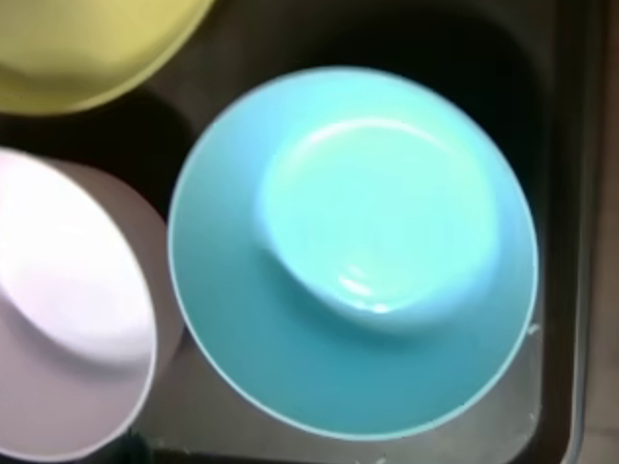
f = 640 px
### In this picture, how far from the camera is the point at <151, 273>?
22.6 centimetres

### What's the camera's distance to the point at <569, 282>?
22.2 centimetres

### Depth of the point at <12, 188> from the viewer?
27.3 centimetres

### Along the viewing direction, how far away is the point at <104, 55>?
26.0 centimetres

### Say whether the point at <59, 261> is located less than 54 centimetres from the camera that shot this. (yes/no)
yes

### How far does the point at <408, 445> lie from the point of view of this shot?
25.6 centimetres

